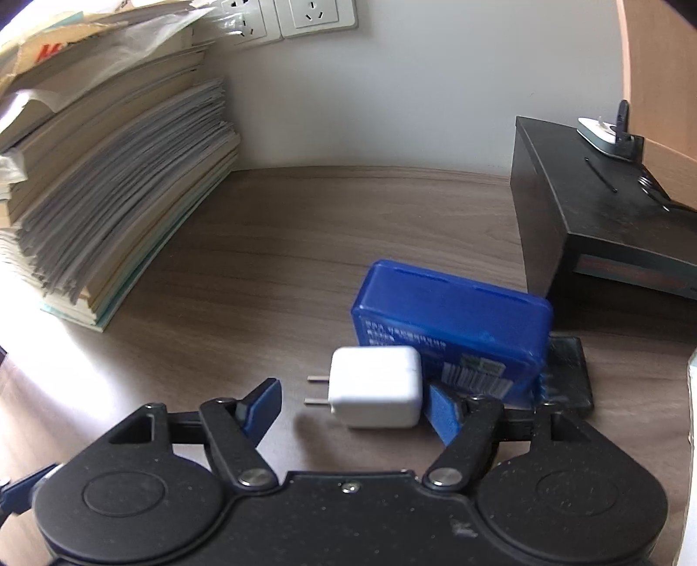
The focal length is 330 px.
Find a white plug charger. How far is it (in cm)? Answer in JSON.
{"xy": [376, 385], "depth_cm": 13.2}
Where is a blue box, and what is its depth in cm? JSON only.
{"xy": [480, 337], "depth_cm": 12.2}
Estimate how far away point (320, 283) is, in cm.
23.4
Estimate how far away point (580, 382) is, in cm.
13.4
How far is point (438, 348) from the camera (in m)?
0.136
